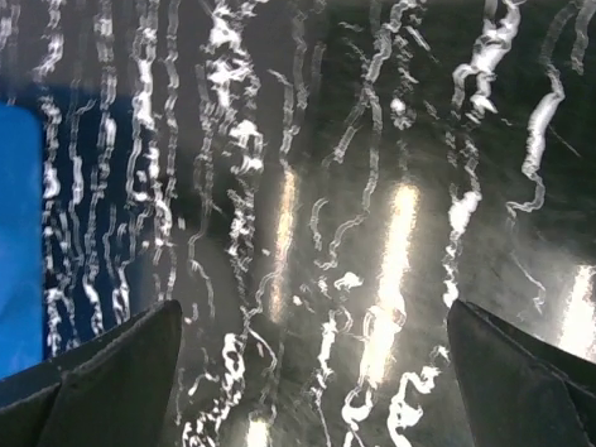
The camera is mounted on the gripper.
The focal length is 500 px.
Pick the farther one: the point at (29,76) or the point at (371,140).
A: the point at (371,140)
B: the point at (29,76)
B
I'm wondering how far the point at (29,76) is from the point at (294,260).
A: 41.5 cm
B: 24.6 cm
A
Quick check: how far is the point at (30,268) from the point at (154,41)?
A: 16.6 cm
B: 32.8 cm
B
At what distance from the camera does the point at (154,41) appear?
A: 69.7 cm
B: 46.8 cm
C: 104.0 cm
B
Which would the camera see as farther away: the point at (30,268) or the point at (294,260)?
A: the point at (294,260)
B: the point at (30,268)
B
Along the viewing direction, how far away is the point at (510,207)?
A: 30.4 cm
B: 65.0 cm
A
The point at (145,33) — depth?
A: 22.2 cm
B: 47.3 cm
B
